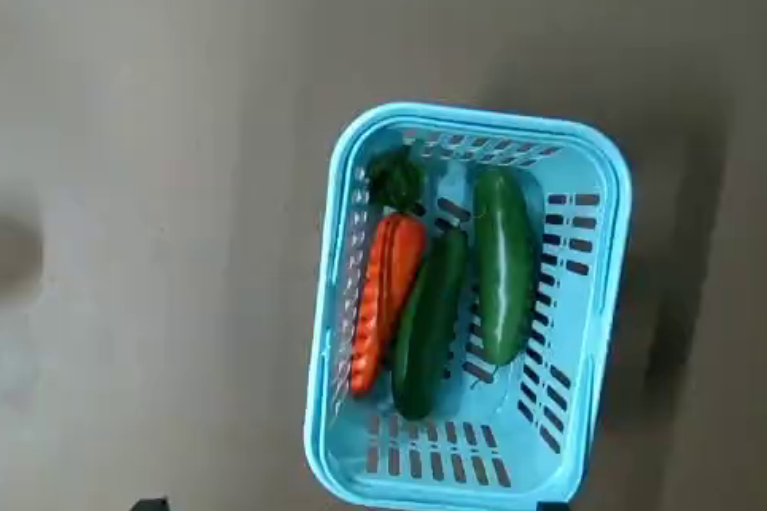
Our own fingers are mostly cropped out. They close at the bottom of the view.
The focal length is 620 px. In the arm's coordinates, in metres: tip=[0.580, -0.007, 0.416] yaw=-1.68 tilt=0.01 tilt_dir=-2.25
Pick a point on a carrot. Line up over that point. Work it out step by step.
Carrot: at (385, 300)
Where the gripper would land: (380, 302)
Offset right in the image ≈ 0.005 m
Offset up in the image ≈ 0.003 m
Image right, in the arm's axes = (cos(yaw), sin(yaw)) = (cos(-1.68), sin(-1.68)) = (-0.109, -0.994)
Image up, in the arm's axes = (-sin(yaw), cos(yaw)) = (0.994, -0.109)
Move = offset right · image right + offset up · image up = 0.005 · (-0.109, -0.994) + 0.003 · (0.994, -0.109) = (0.002, -0.005) m
Target = tip + move = (0.580, -0.007) + (0.002, -0.005) = (0.582, -0.012) m
Distance to move = √(0.002² + (-0.005)²) = 0.005 m
Lined up before moving (within 0.02 m)? 0.005 < 0.02, so yes
